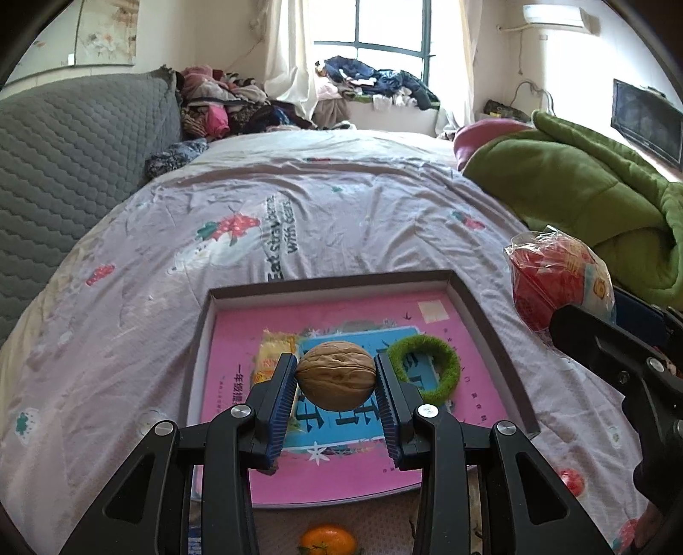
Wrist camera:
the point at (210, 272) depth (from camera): 0.34 m.
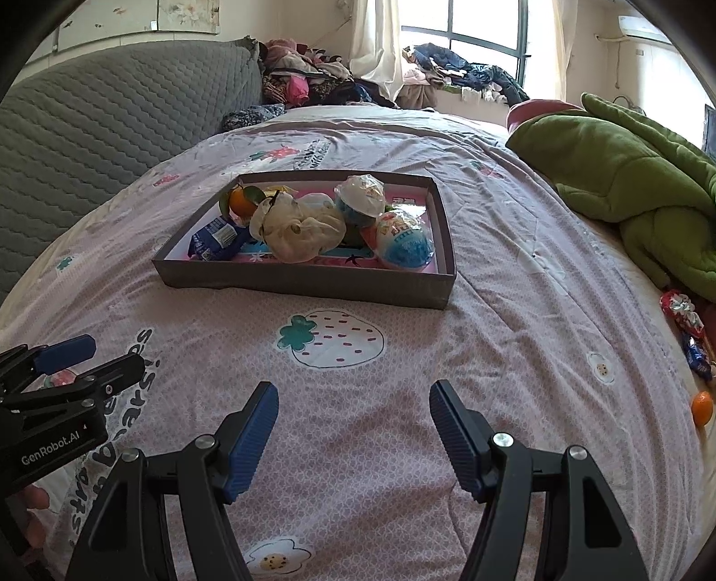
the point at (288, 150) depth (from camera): 0.55 m.
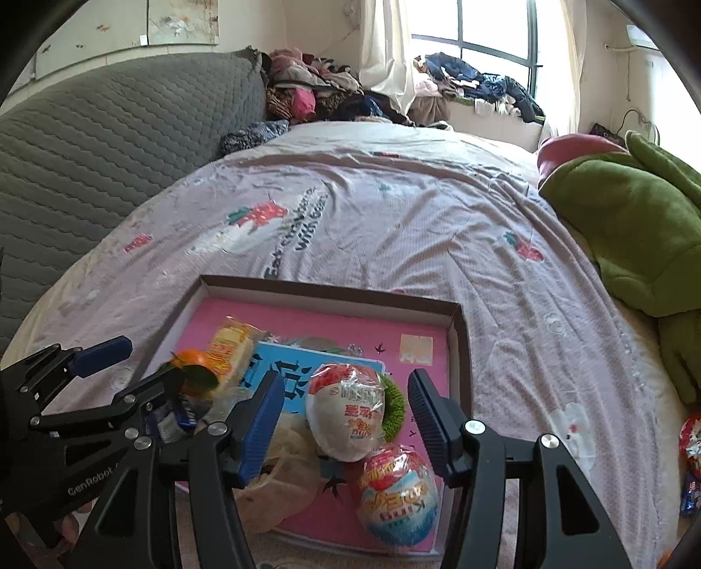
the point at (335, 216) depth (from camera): 0.41 m.
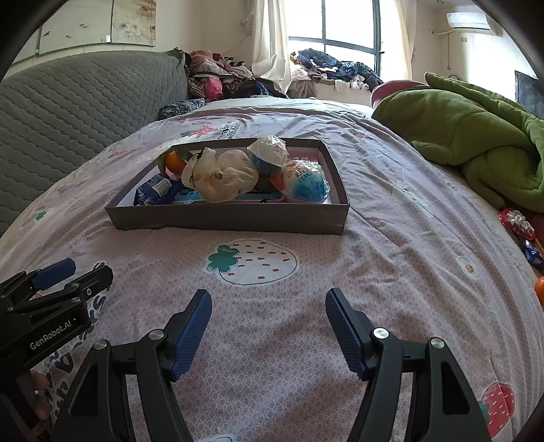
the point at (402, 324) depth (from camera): 0.12 m.
